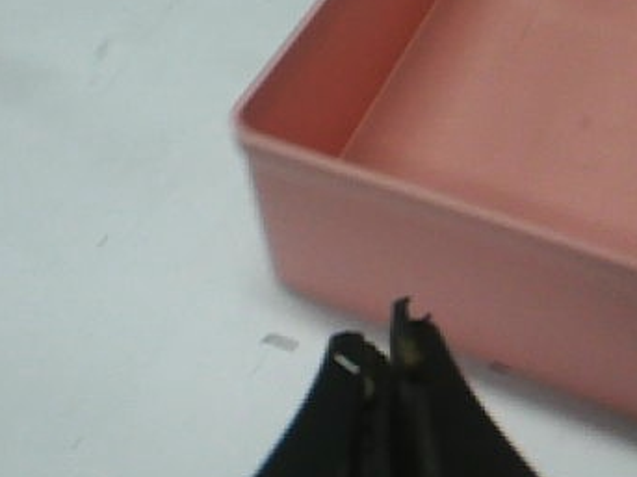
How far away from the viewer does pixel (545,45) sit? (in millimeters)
About 512 millimeters.
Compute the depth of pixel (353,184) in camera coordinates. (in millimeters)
I'd estimate 332 millimeters.
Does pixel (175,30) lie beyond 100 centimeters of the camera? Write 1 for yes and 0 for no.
0
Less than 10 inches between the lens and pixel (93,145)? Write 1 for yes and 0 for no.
0
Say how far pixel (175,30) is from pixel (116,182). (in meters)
Approximately 0.119 meters.
